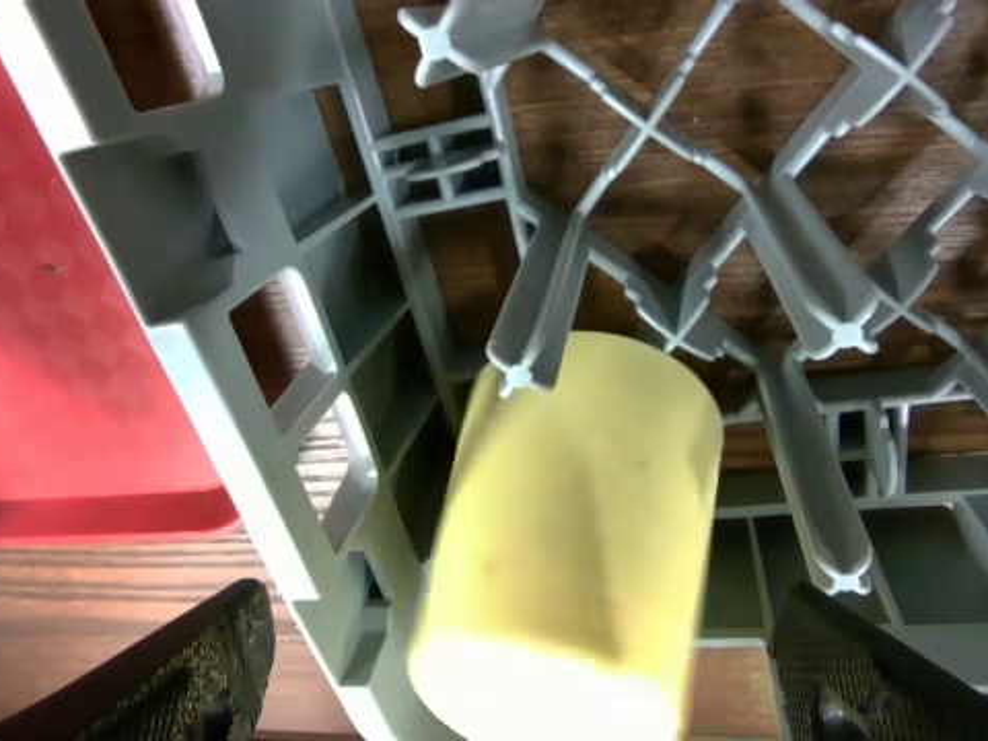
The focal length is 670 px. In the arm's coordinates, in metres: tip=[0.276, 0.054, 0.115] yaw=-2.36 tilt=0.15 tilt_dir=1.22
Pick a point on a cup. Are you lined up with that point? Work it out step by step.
Cup: pixel (581, 517)
Spot straight below the gripper: (566, 365)
Error right in the image ~ 0.006 m
Error up in the image ~ -0.022 m
Image right, in the arm's axes = (cos(yaw), sin(yaw)) = (cos(-2.36), sin(-2.36)) = (-0.710, -0.704)
Image up, in the arm's axes = (-sin(yaw), cos(yaw)) = (0.704, -0.710)
Move = error right * image right + error up * image up = 0.006 * (-0.710, -0.704) + (-0.022) * (0.704, -0.710) = (-0.020, 0.011) m
Target = tip + move = (0.276, 0.054) + (-0.020, 0.011) = (0.256, 0.065) m
Distance to move = sqrt((-0.020)**2 + 0.011**2) = 0.023 m
Lined up (within 0.02 m)? 0.023 >= 0.02, so no
